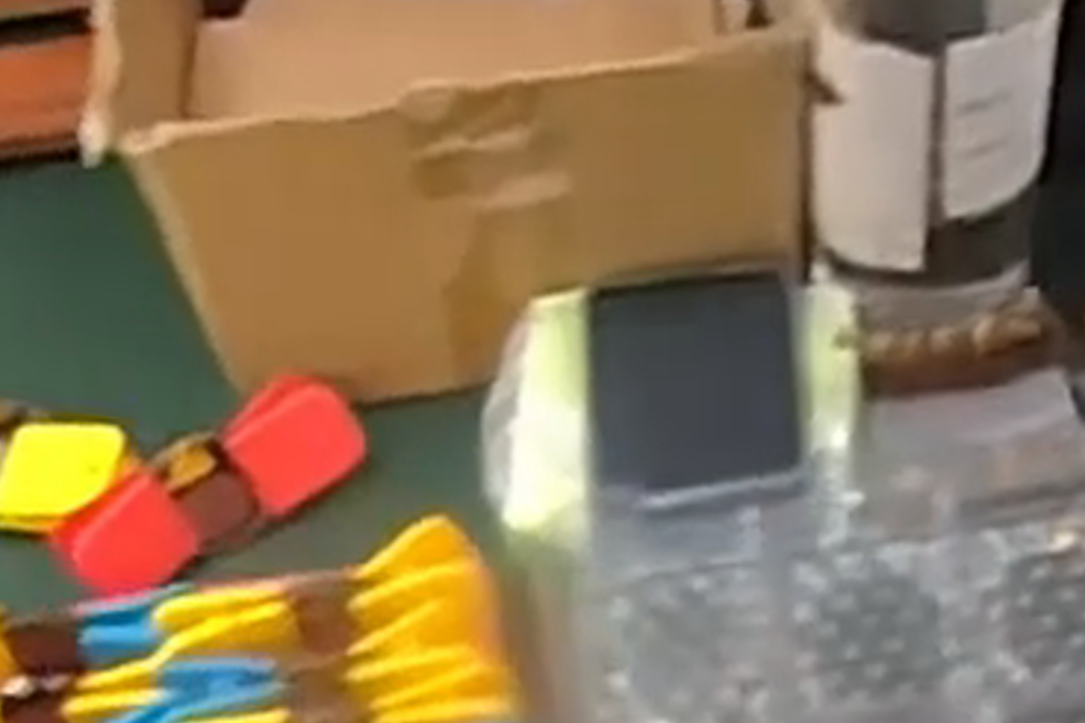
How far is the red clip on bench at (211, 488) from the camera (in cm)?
81.3
